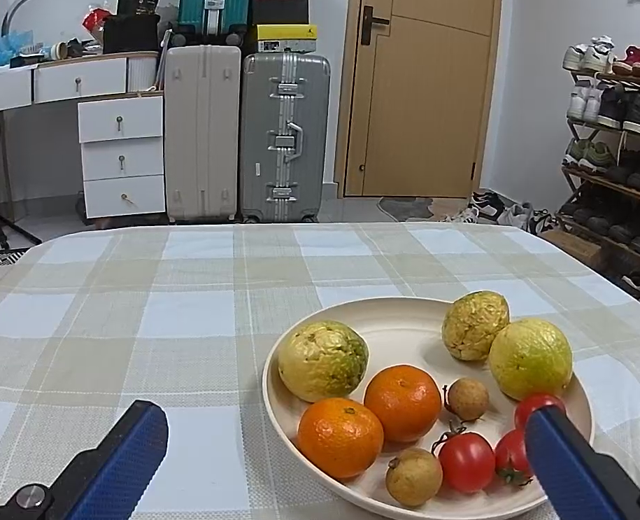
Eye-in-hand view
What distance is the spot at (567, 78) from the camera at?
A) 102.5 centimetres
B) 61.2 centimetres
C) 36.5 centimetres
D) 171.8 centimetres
D)
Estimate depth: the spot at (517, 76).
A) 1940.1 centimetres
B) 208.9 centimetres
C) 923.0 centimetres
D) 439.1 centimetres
B)
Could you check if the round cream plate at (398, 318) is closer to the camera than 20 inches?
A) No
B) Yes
B)
